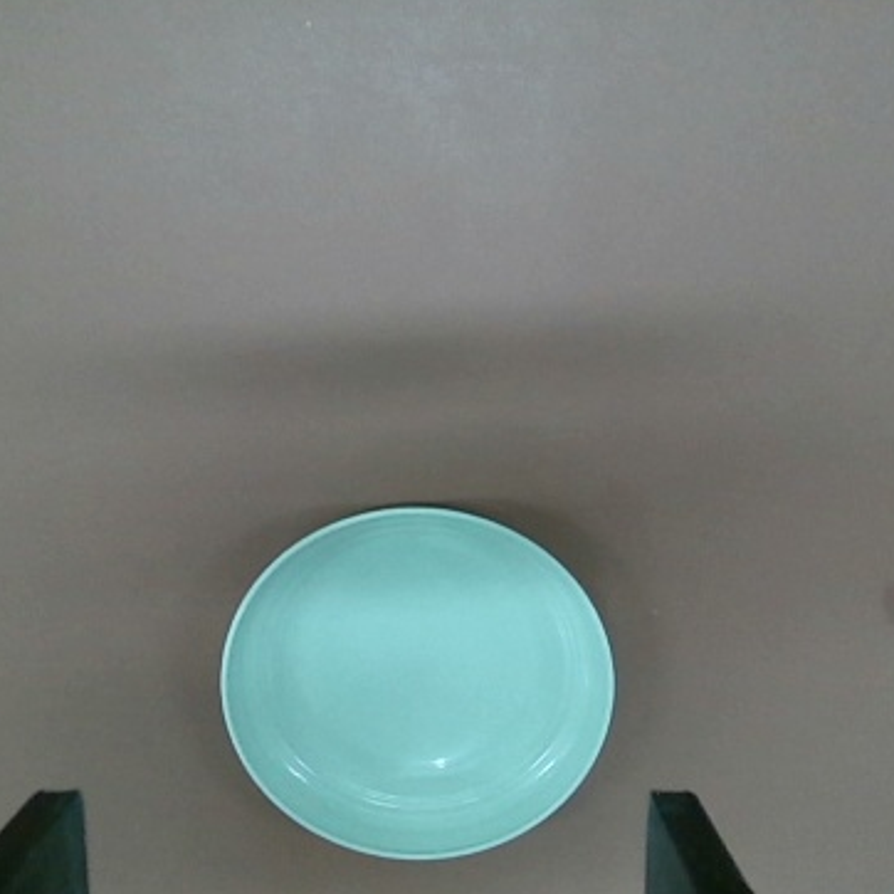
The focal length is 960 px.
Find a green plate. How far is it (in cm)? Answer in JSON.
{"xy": [416, 663], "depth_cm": 50.3}
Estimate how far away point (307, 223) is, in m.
0.448
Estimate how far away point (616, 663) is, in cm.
50.6
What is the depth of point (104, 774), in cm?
52.6
